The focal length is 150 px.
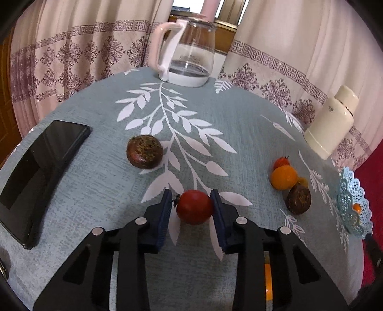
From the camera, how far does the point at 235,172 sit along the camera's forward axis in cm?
18.2

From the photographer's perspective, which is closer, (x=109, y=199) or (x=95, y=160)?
(x=109, y=199)

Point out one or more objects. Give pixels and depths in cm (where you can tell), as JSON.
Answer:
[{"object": "phone", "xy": [40, 172]}, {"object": "glass kettle", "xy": [189, 51]}, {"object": "worktop", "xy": [101, 181], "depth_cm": 12.2}, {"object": "red tomato", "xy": [194, 207], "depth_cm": 10.4}]

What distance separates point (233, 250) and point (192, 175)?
103 mm

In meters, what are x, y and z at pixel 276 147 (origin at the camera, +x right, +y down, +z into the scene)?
(0.170, -0.019, 0.255)

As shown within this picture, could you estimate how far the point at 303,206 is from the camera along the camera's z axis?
0.146 m

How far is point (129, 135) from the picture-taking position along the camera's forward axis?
175 millimetres

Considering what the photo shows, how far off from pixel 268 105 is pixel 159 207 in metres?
0.493

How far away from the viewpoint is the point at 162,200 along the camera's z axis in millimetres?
100

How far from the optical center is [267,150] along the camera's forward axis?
0.238 metres

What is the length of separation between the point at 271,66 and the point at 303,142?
0.319m

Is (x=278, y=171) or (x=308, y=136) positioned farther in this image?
(x=308, y=136)

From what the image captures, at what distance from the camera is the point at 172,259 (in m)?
0.095

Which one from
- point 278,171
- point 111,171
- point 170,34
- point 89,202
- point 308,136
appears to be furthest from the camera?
point 308,136

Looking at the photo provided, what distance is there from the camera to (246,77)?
19.05 inches

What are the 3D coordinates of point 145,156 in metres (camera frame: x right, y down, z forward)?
(-0.044, 0.000, 0.142)

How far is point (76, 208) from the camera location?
3.75 inches

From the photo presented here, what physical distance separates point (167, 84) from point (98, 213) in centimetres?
31.3
